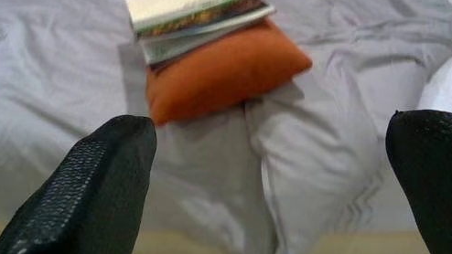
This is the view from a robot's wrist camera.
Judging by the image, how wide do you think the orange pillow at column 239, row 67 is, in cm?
9.3 centimeters

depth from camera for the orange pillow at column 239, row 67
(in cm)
50.5 centimeters

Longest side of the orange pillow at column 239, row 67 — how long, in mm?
214 millimeters

